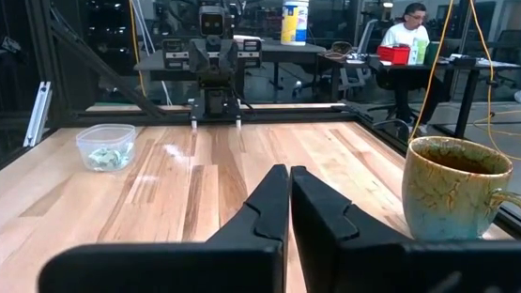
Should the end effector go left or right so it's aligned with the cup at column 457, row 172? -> right
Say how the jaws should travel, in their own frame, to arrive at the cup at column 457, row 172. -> right: 7.1 in / down: 3.6 in / forward: 6.6 in
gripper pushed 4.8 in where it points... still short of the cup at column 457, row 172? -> yes
